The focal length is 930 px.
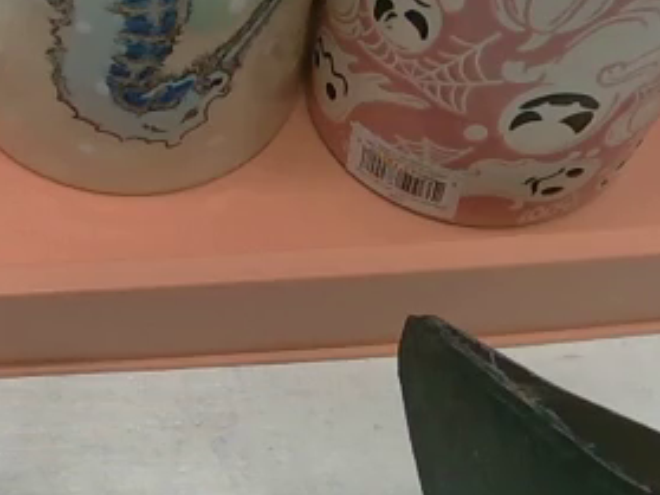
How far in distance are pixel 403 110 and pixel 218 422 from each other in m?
0.08

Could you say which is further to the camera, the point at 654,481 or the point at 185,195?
the point at 185,195

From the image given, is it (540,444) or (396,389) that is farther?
(396,389)

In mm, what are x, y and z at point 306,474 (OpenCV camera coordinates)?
(-6, 52, 215)

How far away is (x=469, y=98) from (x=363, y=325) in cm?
5.9

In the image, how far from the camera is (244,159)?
23.5cm

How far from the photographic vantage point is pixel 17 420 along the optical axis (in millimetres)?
209

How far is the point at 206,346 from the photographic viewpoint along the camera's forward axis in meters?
0.22

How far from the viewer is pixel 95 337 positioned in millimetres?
207

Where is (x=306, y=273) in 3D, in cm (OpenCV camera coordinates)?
(-0.6, 0.6, 20.2)

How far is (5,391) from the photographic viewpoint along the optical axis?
0.694 feet

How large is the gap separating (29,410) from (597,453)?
0.496ft

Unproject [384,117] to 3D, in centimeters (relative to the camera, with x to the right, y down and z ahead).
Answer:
(1.2, -2.9, 21.4)

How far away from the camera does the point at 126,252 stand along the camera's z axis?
0.718 feet

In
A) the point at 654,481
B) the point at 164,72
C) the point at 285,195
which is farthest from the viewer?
the point at 285,195

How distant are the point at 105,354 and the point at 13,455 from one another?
3.1cm

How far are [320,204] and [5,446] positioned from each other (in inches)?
3.74

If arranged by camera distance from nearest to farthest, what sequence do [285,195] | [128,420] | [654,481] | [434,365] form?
[654,481], [434,365], [128,420], [285,195]

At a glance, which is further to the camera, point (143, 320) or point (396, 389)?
point (396, 389)

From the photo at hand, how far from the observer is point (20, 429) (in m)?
0.21

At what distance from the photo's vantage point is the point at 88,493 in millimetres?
204

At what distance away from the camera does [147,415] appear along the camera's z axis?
0.21m

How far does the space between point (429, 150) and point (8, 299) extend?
98 mm
